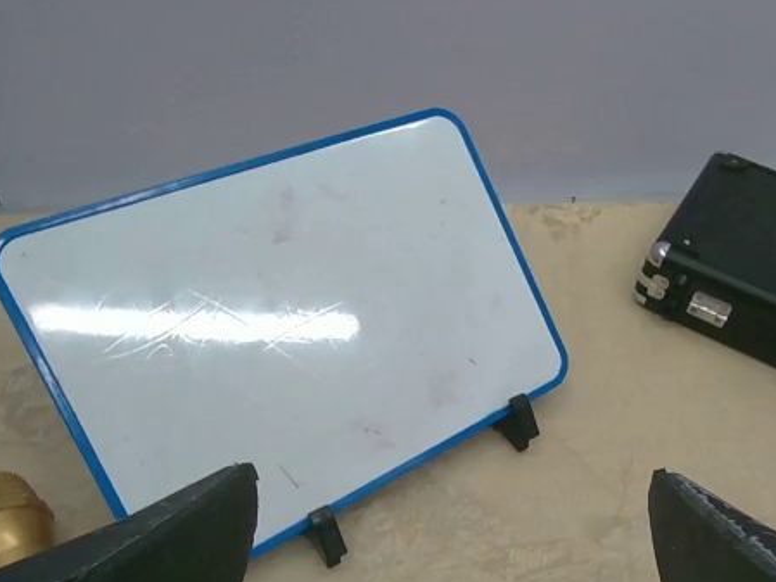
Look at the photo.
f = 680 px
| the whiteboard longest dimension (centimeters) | 29.7 |
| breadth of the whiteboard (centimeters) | 20.9 |
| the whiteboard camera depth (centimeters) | 40.8 |
